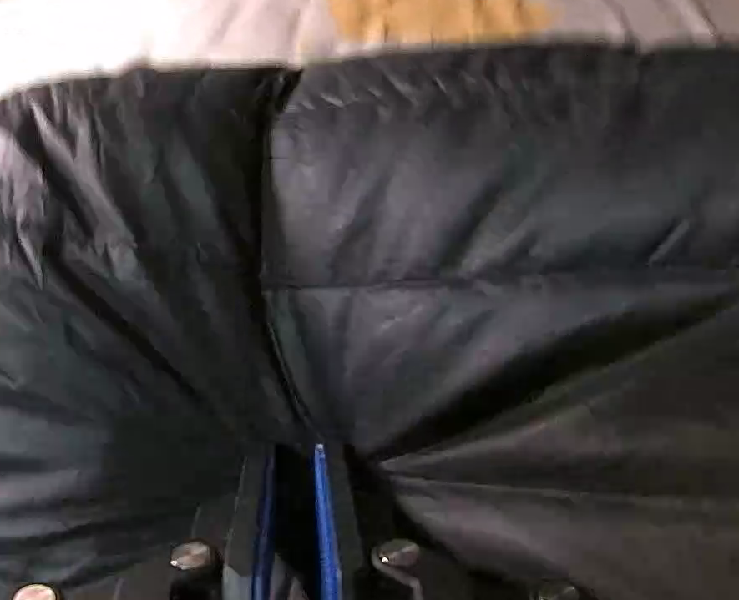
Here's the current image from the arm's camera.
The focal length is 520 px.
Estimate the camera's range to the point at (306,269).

The camera is 0.127 metres from the point at (306,269).

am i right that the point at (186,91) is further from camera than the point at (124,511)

Yes.

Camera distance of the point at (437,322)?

It's about 0.118 metres away.

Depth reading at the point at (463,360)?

Its depth is about 0.115 metres.

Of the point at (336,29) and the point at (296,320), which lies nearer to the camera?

The point at (296,320) is closer.

